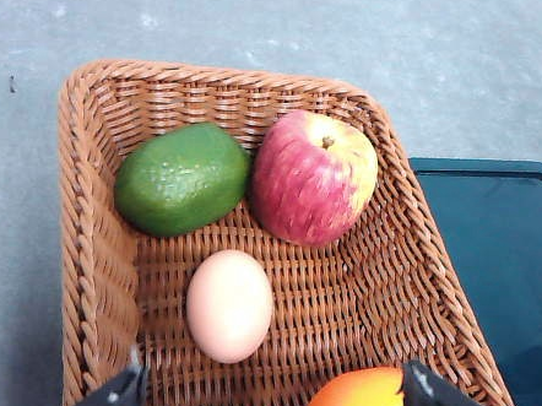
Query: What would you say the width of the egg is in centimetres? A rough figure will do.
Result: 4
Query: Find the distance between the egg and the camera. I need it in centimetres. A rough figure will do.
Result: 27
